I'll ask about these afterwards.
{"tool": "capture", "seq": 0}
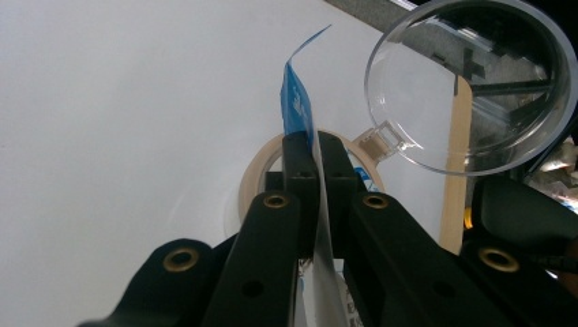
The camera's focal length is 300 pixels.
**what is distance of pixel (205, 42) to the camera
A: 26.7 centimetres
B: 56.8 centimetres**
A

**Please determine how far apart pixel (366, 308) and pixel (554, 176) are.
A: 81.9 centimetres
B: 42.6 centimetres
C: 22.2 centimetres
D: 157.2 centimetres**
D

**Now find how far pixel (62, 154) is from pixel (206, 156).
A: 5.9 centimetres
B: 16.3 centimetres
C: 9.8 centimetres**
C

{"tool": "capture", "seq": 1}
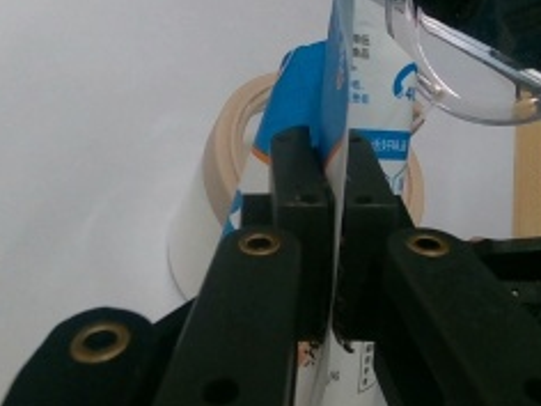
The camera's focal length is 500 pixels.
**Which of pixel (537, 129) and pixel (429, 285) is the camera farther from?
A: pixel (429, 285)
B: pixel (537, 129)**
B

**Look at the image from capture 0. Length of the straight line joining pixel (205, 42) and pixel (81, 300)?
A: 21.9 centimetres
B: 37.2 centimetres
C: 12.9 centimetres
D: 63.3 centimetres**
A

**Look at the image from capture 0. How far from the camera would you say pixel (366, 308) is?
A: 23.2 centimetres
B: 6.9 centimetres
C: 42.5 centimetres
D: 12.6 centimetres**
B

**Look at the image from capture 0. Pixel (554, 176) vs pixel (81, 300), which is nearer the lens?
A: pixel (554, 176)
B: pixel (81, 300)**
B

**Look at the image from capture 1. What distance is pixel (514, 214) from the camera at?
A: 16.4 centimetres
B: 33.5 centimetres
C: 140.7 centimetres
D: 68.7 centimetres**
B

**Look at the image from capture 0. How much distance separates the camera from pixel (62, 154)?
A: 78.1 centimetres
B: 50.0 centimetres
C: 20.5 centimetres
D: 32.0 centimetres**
C

